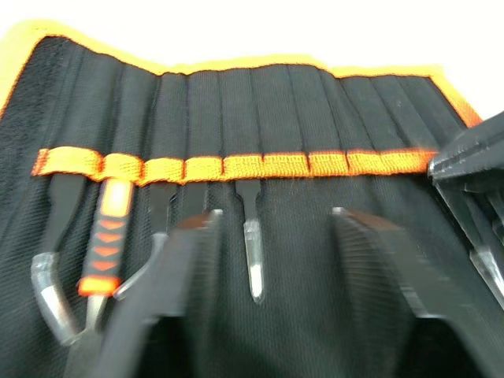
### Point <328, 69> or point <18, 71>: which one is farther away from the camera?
point <328, 69>

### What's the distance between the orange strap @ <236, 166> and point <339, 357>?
approx. 0.072 meters

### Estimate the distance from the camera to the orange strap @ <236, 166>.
approx. 0.120 meters

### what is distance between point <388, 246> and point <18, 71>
approx. 0.147 meters

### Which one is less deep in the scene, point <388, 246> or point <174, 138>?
point <388, 246>

